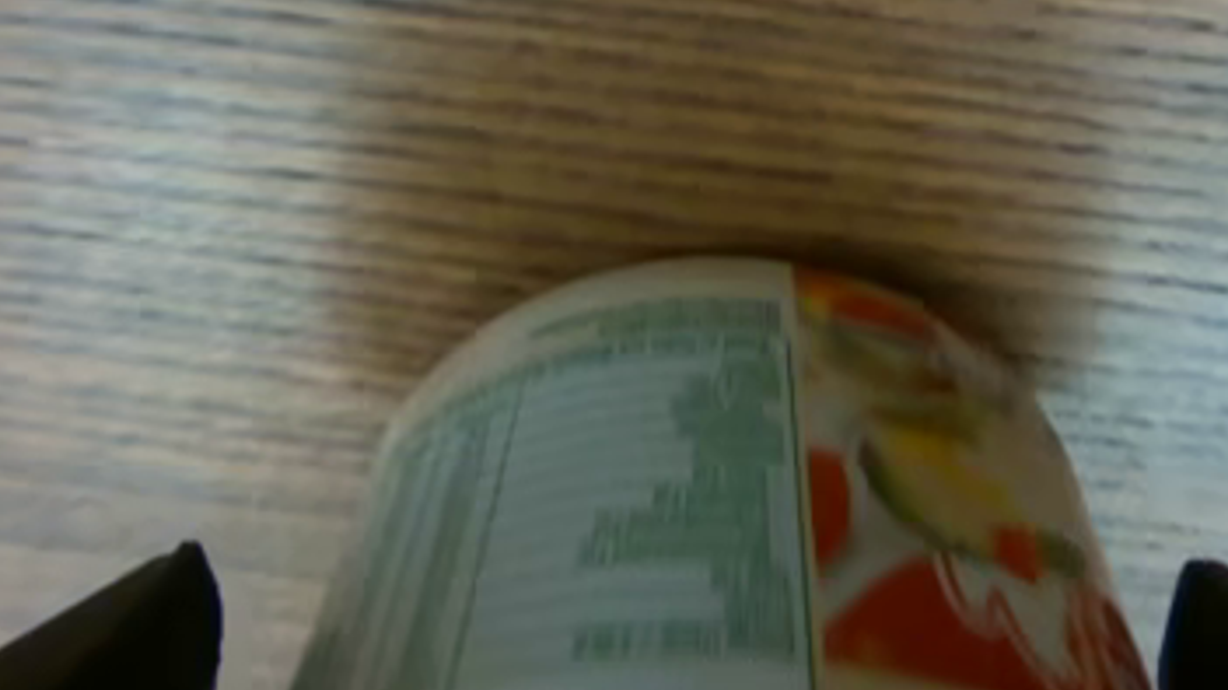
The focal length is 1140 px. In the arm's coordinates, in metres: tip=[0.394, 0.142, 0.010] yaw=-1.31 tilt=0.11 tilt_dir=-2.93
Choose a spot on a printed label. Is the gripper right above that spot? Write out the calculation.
Printed label: at (666, 485)
Going straight down, the gripper lands at: (689, 445)
Error right in the picture ≈ -0.001 m
Error up in the picture ≈ 0.025 m (as if seen from straight overhead; perspective puts the point's pixel below the landing spot)
Picture right, in the arm's axes = (cos(yaw), sin(yaw)) = (cos(-1.31), sin(-1.31)) = (0.258, -0.966)
Picture up, in the arm's axes = (-sin(yaw), cos(yaw)) = (0.966, 0.258)
Move = error right × picture right + error up × picture up = -0.001 × (0.258, -0.966) + 0.025 × (0.966, 0.258) = (0.024, 0.007) m
Goal = tip + move = (0.394, 0.142) + (0.024, 0.007) = (0.418, 0.149) m
Length of the move = √(0.024² + 0.007²) = 0.025 m
Lined up (within 0.02 m)? 0.025 ≥ 0.02, so no
